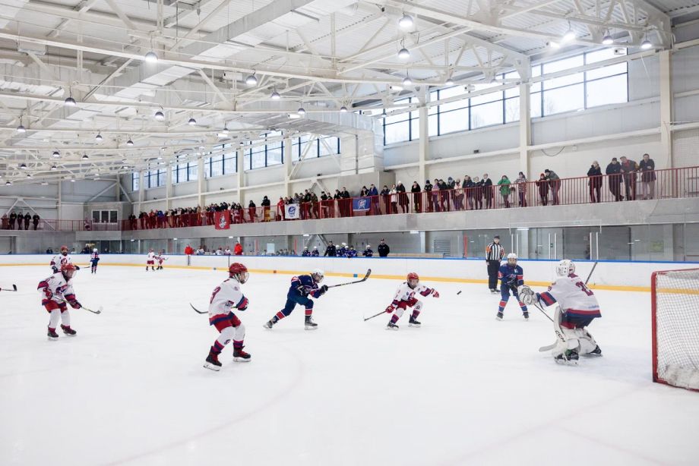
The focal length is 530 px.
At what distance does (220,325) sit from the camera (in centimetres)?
535

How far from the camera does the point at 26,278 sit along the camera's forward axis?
19672 mm

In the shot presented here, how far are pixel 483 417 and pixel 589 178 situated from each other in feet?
49.0

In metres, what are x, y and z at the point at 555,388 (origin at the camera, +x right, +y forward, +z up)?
(1.78, 4.59, -1.34)

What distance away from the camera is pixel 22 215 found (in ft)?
135

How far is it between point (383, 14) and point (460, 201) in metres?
8.60

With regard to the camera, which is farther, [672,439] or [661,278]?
[661,278]

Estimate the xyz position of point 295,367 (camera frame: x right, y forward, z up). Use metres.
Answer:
(-0.55, 5.45, -1.38)

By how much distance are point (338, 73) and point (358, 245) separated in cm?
1150

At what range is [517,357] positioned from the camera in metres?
5.85

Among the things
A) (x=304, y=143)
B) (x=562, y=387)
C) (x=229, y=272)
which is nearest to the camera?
(x=562, y=387)

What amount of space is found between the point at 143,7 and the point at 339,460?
45.5ft

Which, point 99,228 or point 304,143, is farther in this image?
point 99,228

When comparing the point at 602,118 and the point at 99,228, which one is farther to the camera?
the point at 99,228

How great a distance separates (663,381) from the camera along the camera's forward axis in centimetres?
466

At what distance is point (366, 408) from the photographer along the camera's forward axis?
160 inches

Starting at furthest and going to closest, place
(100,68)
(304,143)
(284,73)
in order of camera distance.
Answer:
1. (304,143)
2. (100,68)
3. (284,73)

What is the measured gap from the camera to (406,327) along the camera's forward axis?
315 inches

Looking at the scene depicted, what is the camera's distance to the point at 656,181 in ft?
50.6

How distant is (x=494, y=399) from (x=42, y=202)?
4789 centimetres

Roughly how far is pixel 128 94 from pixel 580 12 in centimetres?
1284

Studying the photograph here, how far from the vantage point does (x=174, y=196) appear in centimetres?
4150

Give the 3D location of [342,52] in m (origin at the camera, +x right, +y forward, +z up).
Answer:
(-0.27, 19.89, 6.73)
